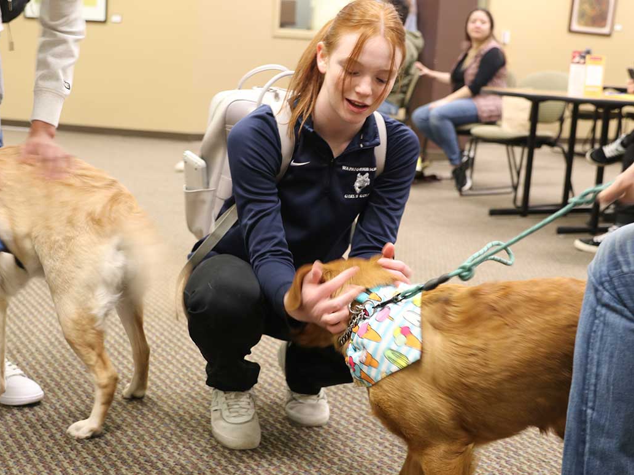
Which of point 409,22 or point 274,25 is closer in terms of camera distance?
point 409,22

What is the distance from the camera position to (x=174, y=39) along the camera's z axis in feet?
28.2

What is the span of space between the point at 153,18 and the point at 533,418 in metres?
8.27

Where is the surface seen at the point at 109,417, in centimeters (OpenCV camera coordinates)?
(-61, 53, 199)

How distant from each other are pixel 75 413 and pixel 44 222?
1.99 ft

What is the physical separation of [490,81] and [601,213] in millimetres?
1654

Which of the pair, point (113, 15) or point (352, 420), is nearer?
point (352, 420)

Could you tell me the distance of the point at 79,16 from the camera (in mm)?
2029

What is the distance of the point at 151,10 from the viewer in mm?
8533

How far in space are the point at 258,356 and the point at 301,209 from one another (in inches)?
35.8

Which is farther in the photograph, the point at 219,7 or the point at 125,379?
the point at 219,7

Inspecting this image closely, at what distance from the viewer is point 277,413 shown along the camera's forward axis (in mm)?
2096

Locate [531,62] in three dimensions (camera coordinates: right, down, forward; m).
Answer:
(3.03, -2.49, 9.78)

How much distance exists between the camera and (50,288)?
71.4 inches

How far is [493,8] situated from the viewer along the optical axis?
9340 mm

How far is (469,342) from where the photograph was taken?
1.30 metres

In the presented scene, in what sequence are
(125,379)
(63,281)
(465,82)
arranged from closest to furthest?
(63,281), (125,379), (465,82)

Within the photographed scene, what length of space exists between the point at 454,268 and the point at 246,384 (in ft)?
6.85

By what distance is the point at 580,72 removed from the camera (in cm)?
493

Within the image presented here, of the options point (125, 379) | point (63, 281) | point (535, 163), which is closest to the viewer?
point (63, 281)

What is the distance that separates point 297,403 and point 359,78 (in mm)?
989

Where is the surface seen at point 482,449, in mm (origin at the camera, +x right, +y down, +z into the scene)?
(460, 590, 1914)

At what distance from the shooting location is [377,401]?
1.36 meters
